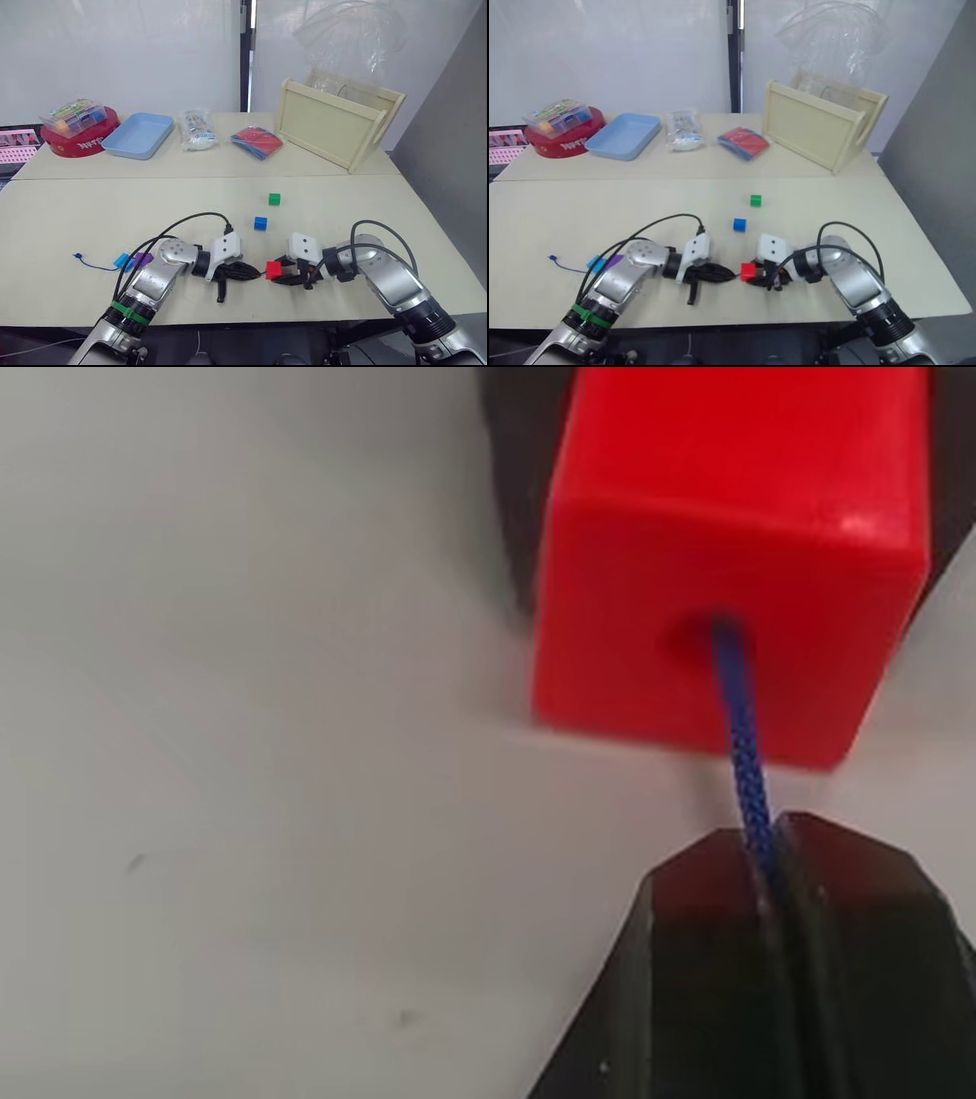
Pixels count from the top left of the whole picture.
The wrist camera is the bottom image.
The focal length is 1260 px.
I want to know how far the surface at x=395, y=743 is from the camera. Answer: 0.114 meters
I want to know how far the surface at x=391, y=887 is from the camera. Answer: 0.105 meters
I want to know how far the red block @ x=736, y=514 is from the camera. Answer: 0.092 meters
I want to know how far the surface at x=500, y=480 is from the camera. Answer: 0.114 meters
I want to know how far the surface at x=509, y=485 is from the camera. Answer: 0.113 meters
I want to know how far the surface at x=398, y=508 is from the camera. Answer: 0.131 meters
